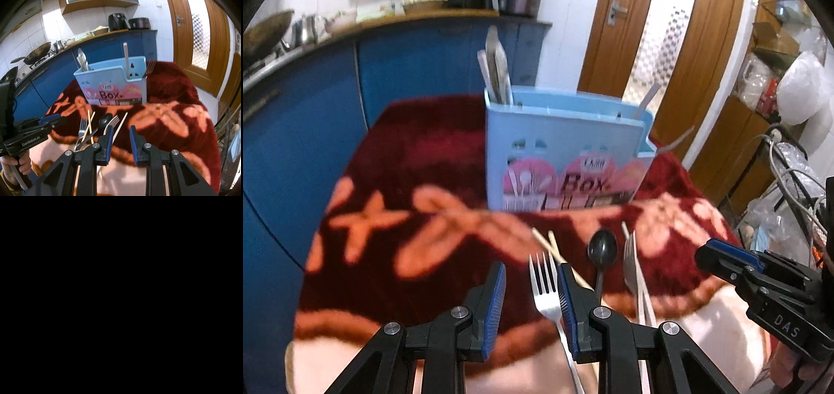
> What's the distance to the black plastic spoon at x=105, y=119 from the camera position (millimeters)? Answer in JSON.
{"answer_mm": 209}
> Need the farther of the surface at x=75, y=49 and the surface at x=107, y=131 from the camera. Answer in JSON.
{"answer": "surface at x=75, y=49"}
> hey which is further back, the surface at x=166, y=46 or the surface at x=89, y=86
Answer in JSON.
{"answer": "surface at x=166, y=46"}
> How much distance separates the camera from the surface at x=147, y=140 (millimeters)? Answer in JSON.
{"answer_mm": 166}
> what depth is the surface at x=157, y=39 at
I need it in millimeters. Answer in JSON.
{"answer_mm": 1100}
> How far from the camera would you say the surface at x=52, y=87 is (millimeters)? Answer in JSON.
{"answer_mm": 549}
